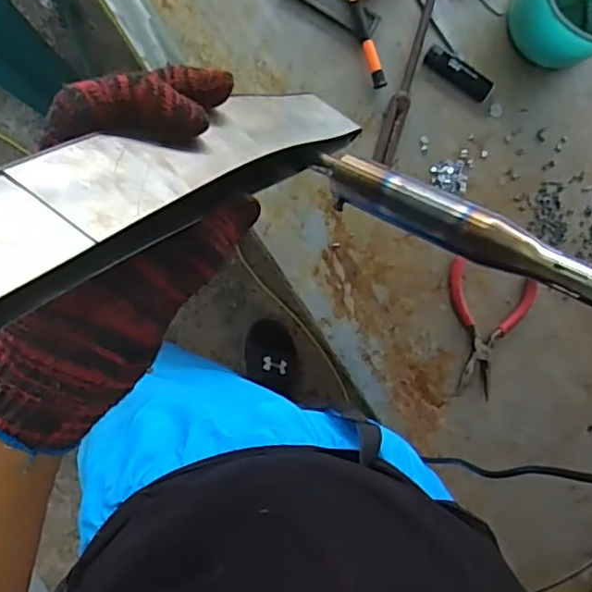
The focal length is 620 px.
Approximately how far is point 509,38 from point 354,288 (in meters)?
0.320

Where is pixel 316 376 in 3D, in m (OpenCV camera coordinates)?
(0.047, 0.189, 1.447)

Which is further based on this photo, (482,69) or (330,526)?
(482,69)

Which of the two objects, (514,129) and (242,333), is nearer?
(514,129)

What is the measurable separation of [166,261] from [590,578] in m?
0.710

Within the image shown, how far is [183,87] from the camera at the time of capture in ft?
0.819

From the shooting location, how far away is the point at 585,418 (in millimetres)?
719

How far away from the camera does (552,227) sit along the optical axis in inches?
27.43

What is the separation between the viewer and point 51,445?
0.807ft

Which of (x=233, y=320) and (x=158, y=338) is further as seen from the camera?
(x=233, y=320)

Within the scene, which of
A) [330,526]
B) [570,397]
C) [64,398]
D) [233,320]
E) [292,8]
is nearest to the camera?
[64,398]

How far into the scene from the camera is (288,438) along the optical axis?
525 millimetres

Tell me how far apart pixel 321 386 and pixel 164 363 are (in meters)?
0.725

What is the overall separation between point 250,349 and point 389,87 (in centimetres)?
83.0

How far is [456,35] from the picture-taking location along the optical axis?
66.7cm

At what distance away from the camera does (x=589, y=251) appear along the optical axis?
2.314 ft

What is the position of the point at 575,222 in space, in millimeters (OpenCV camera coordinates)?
(312, -82, 703)

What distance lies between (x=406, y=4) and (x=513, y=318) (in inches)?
14.04

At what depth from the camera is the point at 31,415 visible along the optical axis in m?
0.236

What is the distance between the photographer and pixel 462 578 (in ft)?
1.118

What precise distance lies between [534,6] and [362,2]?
0.168 meters

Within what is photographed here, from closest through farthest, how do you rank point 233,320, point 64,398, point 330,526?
1. point 64,398
2. point 330,526
3. point 233,320

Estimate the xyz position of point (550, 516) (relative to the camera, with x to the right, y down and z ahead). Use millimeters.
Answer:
(292, 253, 722)
